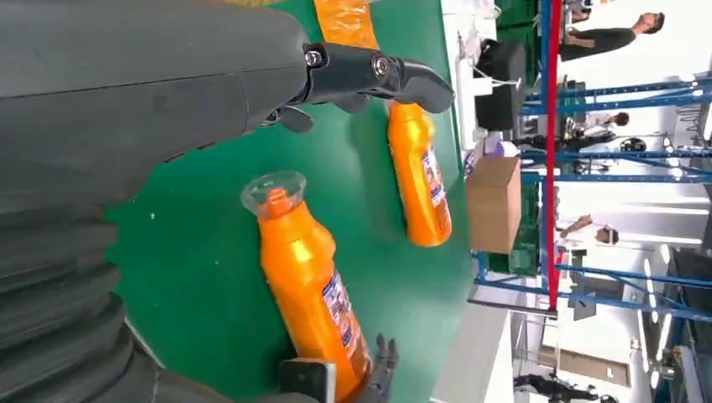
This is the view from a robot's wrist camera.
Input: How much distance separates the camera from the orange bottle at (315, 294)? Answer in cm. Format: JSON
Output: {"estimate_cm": 35.5}
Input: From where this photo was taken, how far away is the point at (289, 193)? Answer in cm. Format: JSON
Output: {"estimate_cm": 33.6}
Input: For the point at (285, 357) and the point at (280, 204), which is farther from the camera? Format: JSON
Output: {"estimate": "point at (285, 357)"}
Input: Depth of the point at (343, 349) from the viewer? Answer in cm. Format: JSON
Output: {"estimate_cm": 38.5}
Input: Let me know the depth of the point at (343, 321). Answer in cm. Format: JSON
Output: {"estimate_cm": 38.8}
